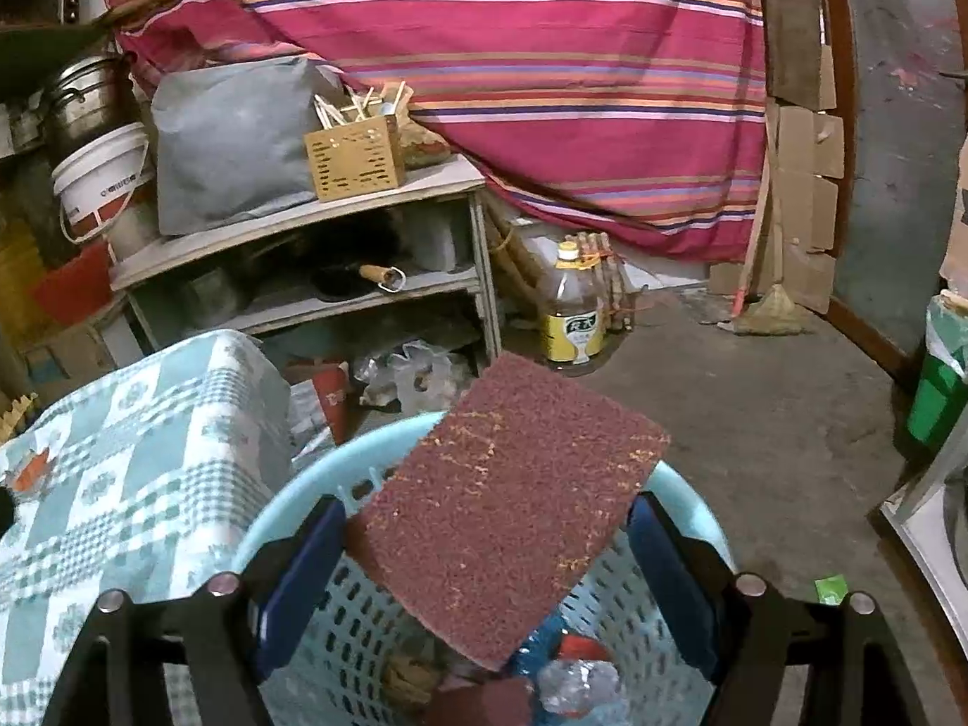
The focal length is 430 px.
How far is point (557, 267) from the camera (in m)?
1.00
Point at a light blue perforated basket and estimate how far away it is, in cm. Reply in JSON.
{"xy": [324, 705], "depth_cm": 19.1}
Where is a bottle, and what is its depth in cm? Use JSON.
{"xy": [570, 292], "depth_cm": 101.8}
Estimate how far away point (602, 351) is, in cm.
118.0
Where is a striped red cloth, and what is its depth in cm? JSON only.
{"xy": [589, 57], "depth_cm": 83.4}
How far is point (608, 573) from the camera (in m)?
0.28
